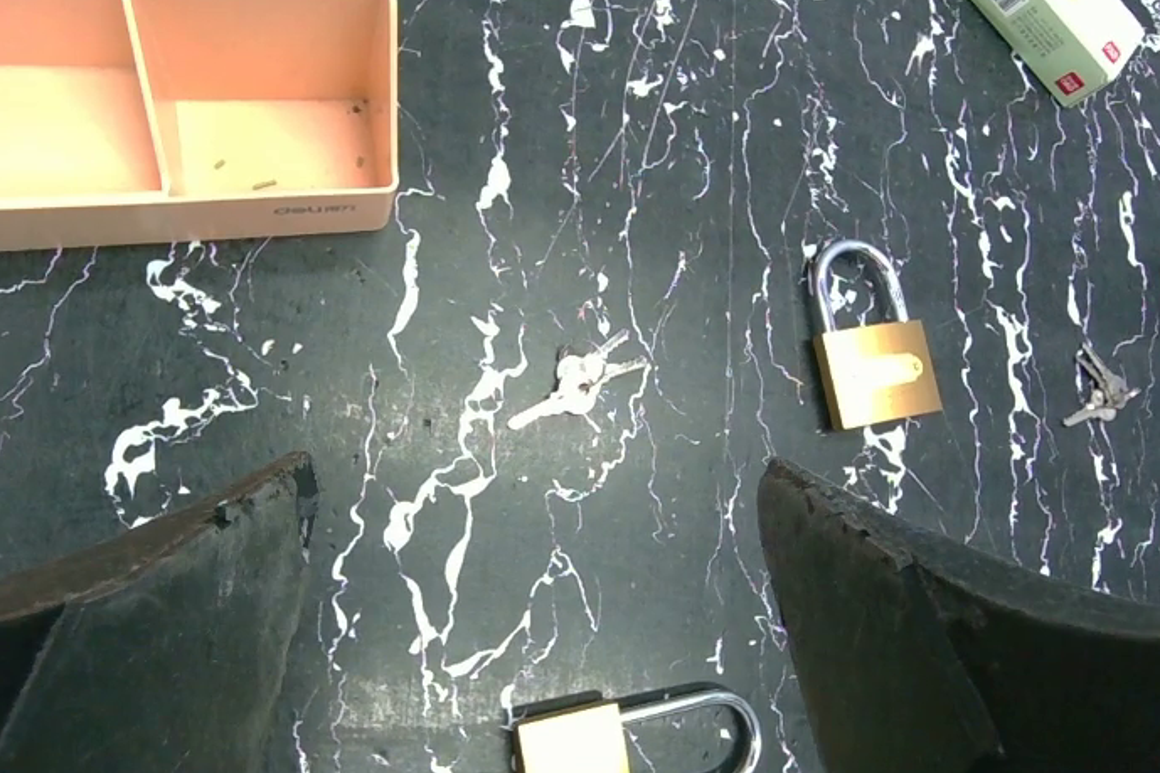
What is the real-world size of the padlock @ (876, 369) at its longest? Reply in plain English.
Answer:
The longest side of the padlock @ (876, 369) is approximately 9.8 cm.
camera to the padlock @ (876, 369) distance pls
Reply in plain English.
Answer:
The estimated depth of the padlock @ (876, 369) from the camera is 37.4 cm.
